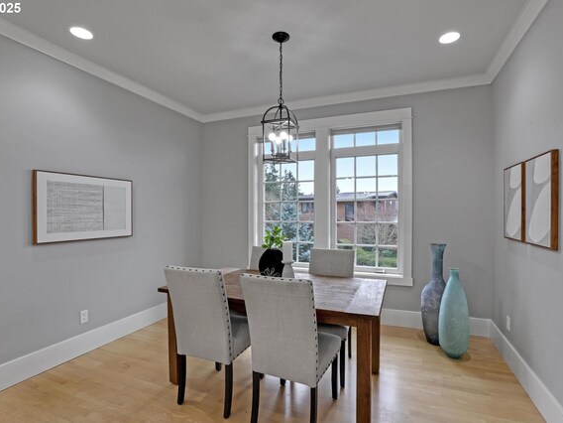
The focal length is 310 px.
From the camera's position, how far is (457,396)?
2167 millimetres

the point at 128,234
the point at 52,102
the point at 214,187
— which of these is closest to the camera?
the point at 52,102

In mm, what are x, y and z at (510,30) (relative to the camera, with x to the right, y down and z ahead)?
(1783, -1404, 2349)

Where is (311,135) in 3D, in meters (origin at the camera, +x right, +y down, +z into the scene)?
(0.39, -0.98, 4.00)

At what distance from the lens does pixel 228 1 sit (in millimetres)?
2120

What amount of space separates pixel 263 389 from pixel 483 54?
3.39 m

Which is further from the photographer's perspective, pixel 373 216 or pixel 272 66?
pixel 373 216

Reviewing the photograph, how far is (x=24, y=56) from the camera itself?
2554mm

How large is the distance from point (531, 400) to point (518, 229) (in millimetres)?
1197

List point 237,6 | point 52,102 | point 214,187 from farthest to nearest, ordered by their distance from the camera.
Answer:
point 214,187, point 52,102, point 237,6

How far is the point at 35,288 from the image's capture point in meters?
2.64

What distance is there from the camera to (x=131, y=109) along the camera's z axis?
3504 millimetres

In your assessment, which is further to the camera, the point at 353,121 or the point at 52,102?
the point at 353,121

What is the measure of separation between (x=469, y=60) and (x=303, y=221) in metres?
2.45

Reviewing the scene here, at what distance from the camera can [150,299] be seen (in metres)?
3.76

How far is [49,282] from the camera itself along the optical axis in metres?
2.74

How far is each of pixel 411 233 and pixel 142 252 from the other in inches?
122

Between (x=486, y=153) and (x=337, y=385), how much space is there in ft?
8.84

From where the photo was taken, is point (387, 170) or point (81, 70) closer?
point (81, 70)

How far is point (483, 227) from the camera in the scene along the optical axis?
3.17m

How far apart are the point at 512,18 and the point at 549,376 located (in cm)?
247

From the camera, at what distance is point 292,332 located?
1760mm

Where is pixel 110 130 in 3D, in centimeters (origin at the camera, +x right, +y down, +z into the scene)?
(-176, -83, 328)
